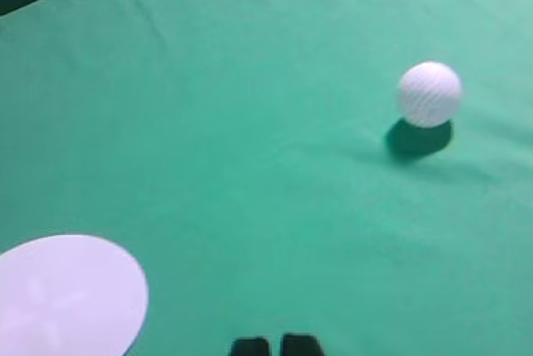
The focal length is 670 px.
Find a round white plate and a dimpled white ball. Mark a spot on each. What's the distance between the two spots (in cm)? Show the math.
Round white plate: pixel (50, 315), depth ≈ 39.4 cm
Dimpled white ball: pixel (427, 88), depth ≈ 41.0 cm
Offset across the image ≈ 26.1 cm
Depth offset = 41.0 − 39.4 = 1.6 cm
Distance = √(offset across the image² + depth offset²) = √(26.1² + 1.6²) = 26.1 cm
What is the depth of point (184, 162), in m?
0.47
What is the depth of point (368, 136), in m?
0.45
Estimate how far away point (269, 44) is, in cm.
54.3
